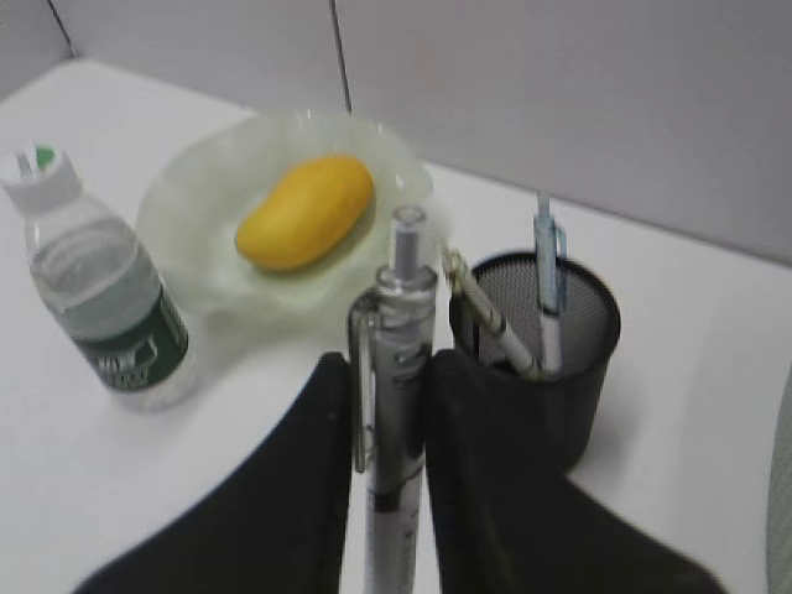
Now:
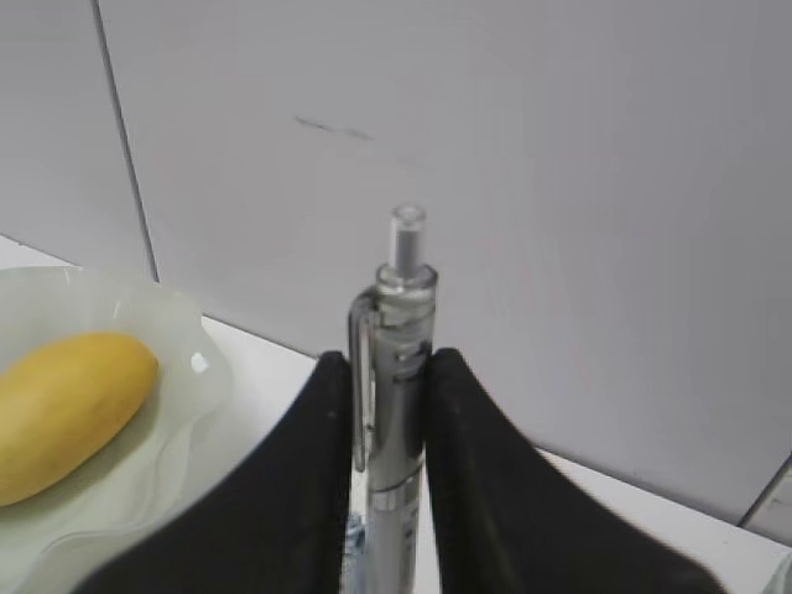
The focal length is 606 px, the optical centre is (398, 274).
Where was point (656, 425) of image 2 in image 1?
[755, 200]
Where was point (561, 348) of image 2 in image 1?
[681, 144]
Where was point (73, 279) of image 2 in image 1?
[305, 124]
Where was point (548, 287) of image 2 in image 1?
[673, 94]
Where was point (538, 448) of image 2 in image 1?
[659, 232]
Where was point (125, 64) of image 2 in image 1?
out of view
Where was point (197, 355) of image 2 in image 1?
[397, 176]
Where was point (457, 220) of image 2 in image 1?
[602, 47]
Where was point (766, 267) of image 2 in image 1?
out of view
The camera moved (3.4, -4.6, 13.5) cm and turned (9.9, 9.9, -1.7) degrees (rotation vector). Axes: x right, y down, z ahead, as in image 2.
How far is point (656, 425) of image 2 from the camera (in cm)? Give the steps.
In image 1: (755, 200)
Lens distortion: small
Without the rotation = (755, 200) rotated by (-9.9, -9.9, 1.7) degrees = (625, 315)
Disparity in y = 315 - 425 = -110 px
Pixels from centre = 315 - 274 = 41 px
Depth = (focal length × move down - pixels from centre × move ahead) / disparity = (606 × (-4.6) - 41 × 13.5) / (-110) = (-2787.6 - 553.5) / (-110) = -3341.1 / (-110) = 30.4 cm
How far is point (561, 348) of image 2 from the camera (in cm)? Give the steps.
In image 1: (681, 144)
Lens distortion: small
Without the rotation = (681, 144) rotated by (-9.9, -9.9, 1.7) degrees = (559, 262)
Disparity in y = 262 - 348 = -86 px
Pixels from centre = 262 - 274 = -12 px
Depth = (focal length × move down - pixels from centre × move ahead) / disparity = (606 × (-4.6) - (-12) × 13.5) / (-86) = (-2787.6 - (-162)) / (-86) = -2625.6 / (-86) = 30.5 cm
